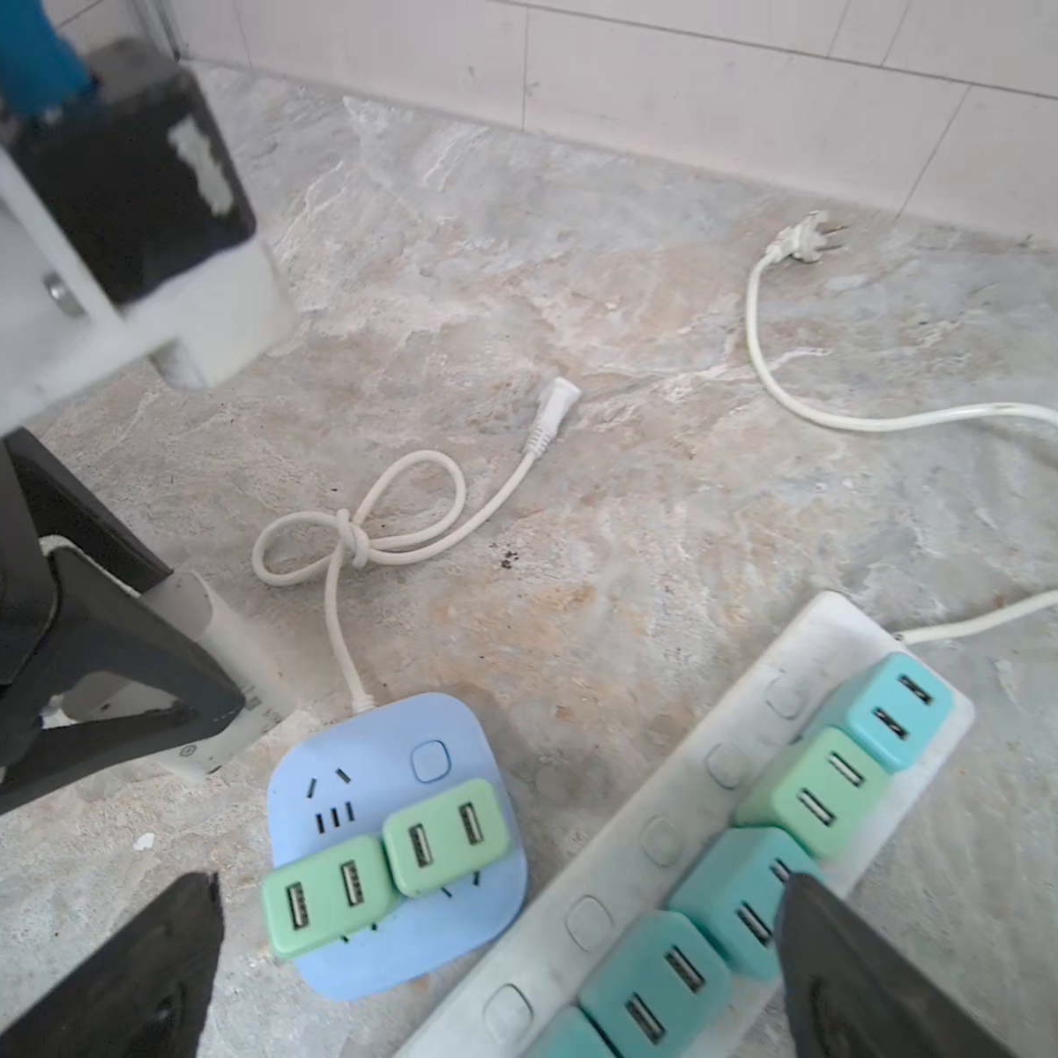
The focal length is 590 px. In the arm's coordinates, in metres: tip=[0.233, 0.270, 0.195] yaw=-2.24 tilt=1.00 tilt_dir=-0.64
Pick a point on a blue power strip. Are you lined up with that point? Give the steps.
Blue power strip: at (410, 747)
Going straight down, the gripper lands at: (509, 925)
Offset right in the image ≈ -0.043 m
Offset up in the image ≈ 0.062 m
Image right, in the arm's axes = (cos(yaw), sin(yaw)) = (cos(-2.24), sin(-2.24)) = (-0.620, -0.784)
Image up, in the arm's axes = (-sin(yaw), cos(yaw)) = (0.784, -0.620)
Move = offset right × image right + offset up × image up = -0.043 × (-0.620, -0.784) + 0.062 × (0.784, -0.620) = (0.075, -0.005) m
New position = tip + move = (0.233, 0.270) + (0.075, -0.005) = (0.308, 0.265) m
Length of the move = √(0.075² + (-0.005)²) = 0.075 m
Lined up (within 0.02 m)? 0.075 ≥ 0.02, so no
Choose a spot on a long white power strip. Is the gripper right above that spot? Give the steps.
Long white power strip: at (639, 857)
Going straight down, the gripper lands at: (509, 925)
Offset right in the image ≈ 0.053 m
Offset up in the image ≈ 0.023 m
Image right, in the arm's axes = (cos(yaw), sin(yaw)) = (cos(-2.24), sin(-2.24)) = (-0.620, -0.784)
Image up, in the arm's axes = (-sin(yaw), cos(yaw)) = (0.784, -0.620)
Move = offset right × image right + offset up × image up = 0.053 × (-0.620, -0.784) + 0.023 × (0.784, -0.620) = (-0.015, -0.056) m
New position = tip + move = (0.233, 0.270) + (-0.015, -0.056) = (0.218, 0.214) m
Length of the move = √((-0.015)² + (-0.056)²) = 0.058 m
Lined up (within 0.02 m)? 0.058 ≥ 0.02, so no
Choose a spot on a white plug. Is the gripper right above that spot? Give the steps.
White plug: at (556, 398)
Going straight down, the gripper lands at: (509, 925)
Offset right in the image ≈ 0.031 m
Offset up in the image ≈ 0.259 m
Image right, in the arm's axes = (cos(yaw), sin(yaw)) = (cos(-2.24), sin(-2.24)) = (-0.620, -0.784)
Image up, in the arm's axes = (-sin(yaw), cos(yaw)) = (0.784, -0.620)
Move = offset right × image right + offset up × image up = 0.031 × (-0.620, -0.784) + 0.259 × (0.784, -0.620) = (0.184, -0.185) m
New position = tip + move = (0.233, 0.270) + (0.184, -0.185) = (0.417, 0.085) m
Length of the move = √(0.184² + (-0.185)²) = 0.261 m
Lined up (within 0.02 m)? 0.261 ≥ 0.02, so no
